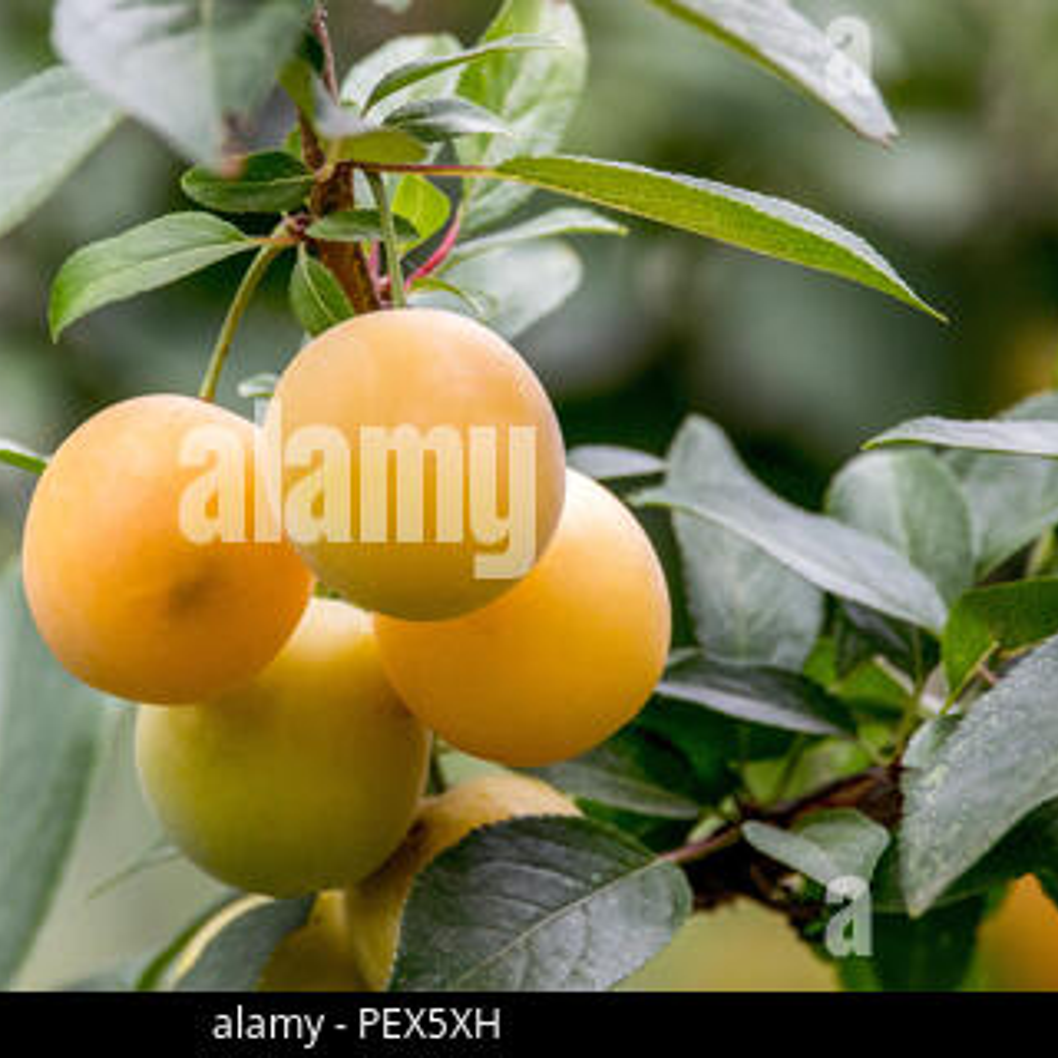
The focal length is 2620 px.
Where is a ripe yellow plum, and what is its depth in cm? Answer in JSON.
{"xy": [414, 461], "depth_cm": 25.5}
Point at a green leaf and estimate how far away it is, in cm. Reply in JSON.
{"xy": [719, 216], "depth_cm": 26.7}
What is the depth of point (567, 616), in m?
0.279
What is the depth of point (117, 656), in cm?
27.8
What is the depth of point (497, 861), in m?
0.294
